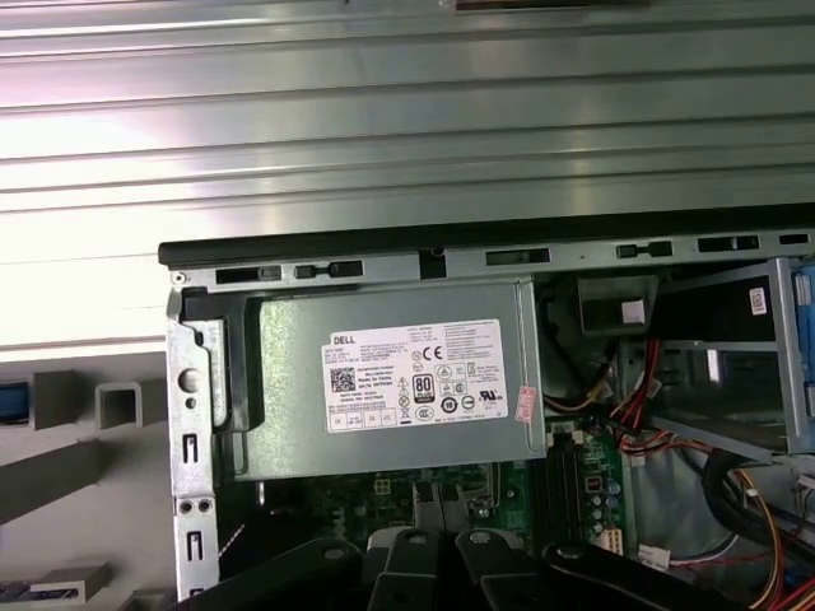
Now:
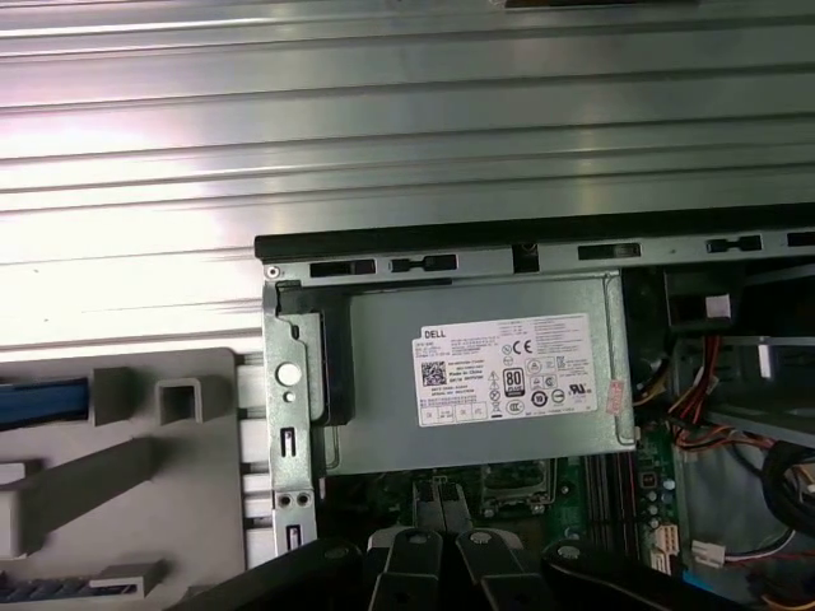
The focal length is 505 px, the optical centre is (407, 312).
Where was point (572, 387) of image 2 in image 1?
[482, 393]
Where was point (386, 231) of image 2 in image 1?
[293, 237]
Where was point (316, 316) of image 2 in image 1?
[220, 322]
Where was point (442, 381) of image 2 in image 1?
[351, 387]
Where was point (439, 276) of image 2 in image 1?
[345, 283]
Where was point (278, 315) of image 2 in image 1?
[182, 321]
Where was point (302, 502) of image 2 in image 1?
[203, 508]
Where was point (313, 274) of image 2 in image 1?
[219, 280]
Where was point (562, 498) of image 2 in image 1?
[507, 502]
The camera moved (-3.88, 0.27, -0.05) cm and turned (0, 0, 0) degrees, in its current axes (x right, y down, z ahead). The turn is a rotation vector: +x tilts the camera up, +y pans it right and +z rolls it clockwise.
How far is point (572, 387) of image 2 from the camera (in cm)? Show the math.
In image 1: (482, 393)
Lens distortion: small
With the camera's turn undone = (482, 393) rotated by (0, 0, 0) degrees = (482, 393)
Shift in x = 482 - 572 = -90 px
Pixels from centre = 482 - 407 = 75 px
Depth = (focal length · move right - pixels from centre · move ahead) / shift = (505 · (-3.88) - 75 · (-0.05)) / (-90) = (-1959.4 - (-3.75)) / (-90) = -1955.65 / (-90) = 21.7 cm
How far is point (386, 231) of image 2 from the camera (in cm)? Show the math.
In image 1: (293, 237)
Lens distortion: small
With the camera's turn undone = (293, 237) rotated by (0, 0, 0) degrees = (293, 237)
Shift in x = 293 - 386 = -93 px
Pixels from centre = 293 - 407 = -114 px
Depth = (focal length · move right - pixels from centre · move ahead) / shift = (505 · (-3.88) - (-114) · (-0.05)) / (-93) = (-1959.4 - 5.7) / (-93) = -1965.1 / (-93) = 21.1 cm
